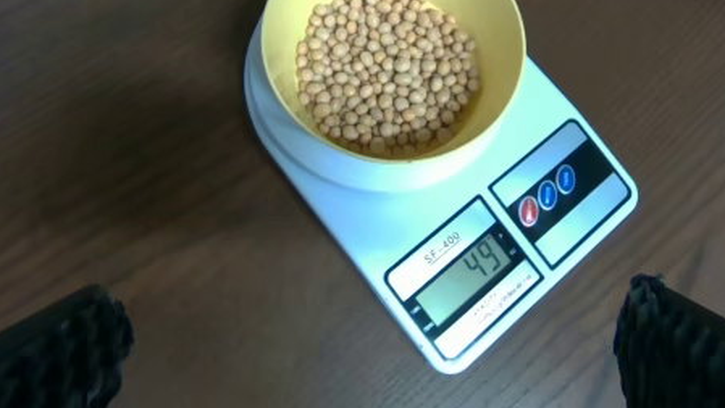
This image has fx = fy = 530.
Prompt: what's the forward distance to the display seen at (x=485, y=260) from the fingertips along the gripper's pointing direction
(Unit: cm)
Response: 14.3 cm

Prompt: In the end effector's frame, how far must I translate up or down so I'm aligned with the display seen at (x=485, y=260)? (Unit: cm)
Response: 10.7 cm down

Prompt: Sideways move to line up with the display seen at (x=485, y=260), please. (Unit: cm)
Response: 5.8 cm to the right

